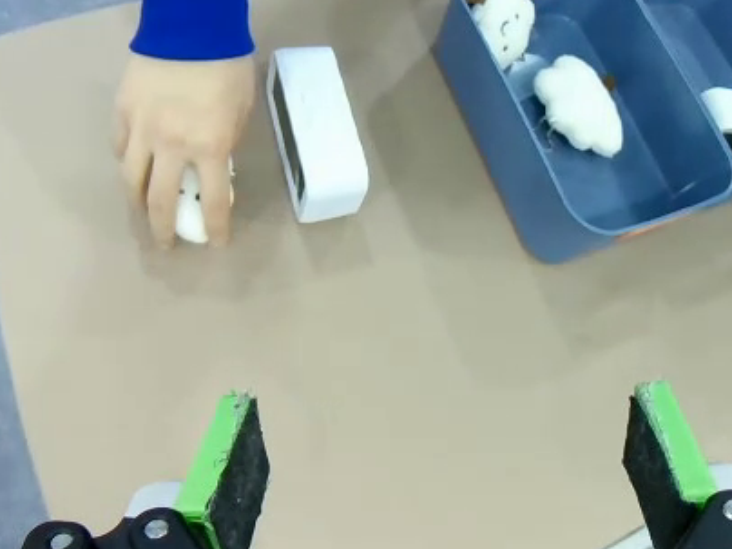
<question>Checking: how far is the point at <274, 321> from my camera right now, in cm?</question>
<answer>49.7</answer>
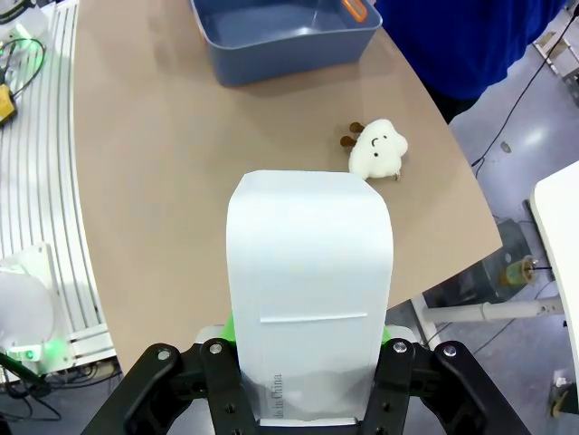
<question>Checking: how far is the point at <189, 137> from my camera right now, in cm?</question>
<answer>44.8</answer>
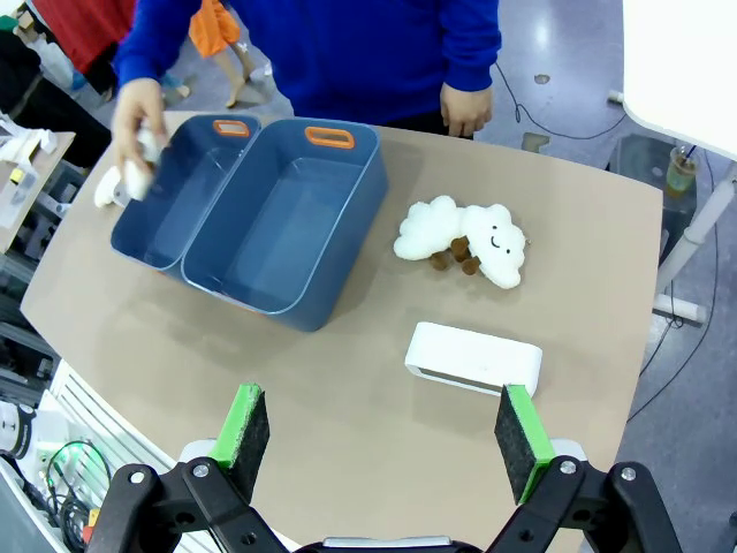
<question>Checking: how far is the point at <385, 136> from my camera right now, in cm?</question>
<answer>63.7</answer>
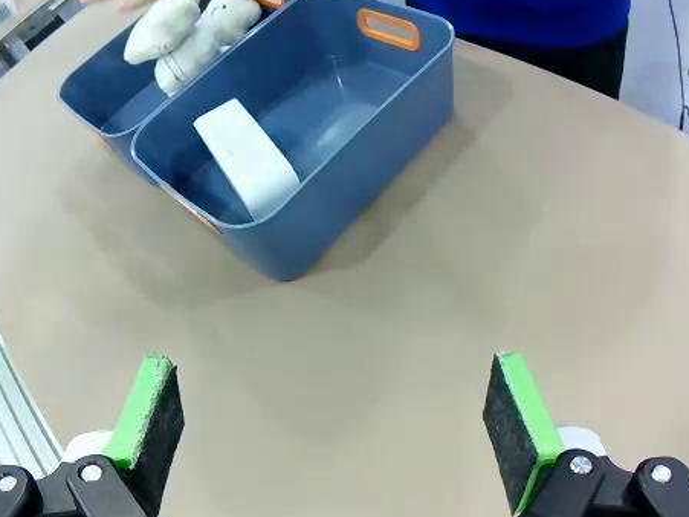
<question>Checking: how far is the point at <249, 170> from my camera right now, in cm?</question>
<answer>44.5</answer>
